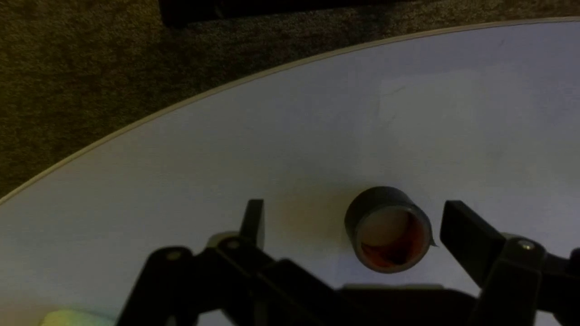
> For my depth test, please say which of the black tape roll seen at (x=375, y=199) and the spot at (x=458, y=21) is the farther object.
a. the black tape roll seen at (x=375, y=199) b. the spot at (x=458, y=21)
b. the spot at (x=458, y=21)
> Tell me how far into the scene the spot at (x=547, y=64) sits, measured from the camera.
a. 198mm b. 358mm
a. 198mm
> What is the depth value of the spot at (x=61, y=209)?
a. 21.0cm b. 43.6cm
a. 21.0cm
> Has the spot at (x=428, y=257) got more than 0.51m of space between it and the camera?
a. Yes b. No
b. No
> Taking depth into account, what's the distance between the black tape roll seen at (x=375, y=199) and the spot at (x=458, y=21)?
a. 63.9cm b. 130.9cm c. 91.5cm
c. 91.5cm
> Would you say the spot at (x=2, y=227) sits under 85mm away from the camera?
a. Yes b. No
b. No
